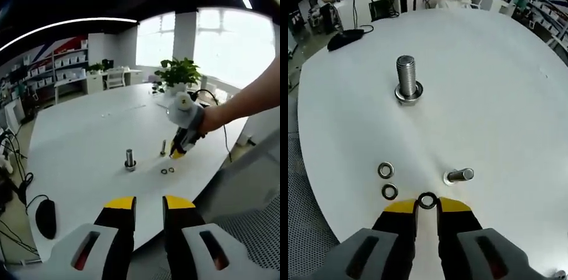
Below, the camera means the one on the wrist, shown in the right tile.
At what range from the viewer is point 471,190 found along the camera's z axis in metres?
0.14

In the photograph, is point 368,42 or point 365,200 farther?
point 368,42

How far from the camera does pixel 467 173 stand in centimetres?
9.0

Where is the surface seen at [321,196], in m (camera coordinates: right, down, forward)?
(-0.148, 0.080, 0.128)

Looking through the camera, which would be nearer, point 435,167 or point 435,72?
point 435,167

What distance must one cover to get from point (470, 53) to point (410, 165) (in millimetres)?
249

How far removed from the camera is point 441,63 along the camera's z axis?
0.20m

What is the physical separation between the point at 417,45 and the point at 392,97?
144mm

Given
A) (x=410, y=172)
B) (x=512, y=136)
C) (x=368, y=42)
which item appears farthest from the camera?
(x=368, y=42)

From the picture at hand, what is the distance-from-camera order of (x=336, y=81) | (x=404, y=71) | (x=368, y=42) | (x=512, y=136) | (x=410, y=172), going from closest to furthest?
(x=404, y=71), (x=410, y=172), (x=512, y=136), (x=336, y=81), (x=368, y=42)

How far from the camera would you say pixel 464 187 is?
145mm

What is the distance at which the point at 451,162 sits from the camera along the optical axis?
0.15m

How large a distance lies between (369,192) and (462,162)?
119mm

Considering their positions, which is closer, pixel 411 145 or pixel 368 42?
pixel 411 145

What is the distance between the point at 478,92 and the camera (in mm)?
189

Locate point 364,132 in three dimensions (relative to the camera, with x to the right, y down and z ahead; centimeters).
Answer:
(-8.4, -1.1, 16.0)

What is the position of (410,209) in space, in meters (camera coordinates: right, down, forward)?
(-0.012, 0.051, 0.085)

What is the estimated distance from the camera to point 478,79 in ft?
0.65

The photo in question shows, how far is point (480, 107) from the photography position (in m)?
0.18

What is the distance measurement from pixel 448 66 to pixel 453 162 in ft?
0.53

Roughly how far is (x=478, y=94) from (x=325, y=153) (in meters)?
0.25

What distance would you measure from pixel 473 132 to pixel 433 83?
0.313 feet

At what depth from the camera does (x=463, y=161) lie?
15.4 cm
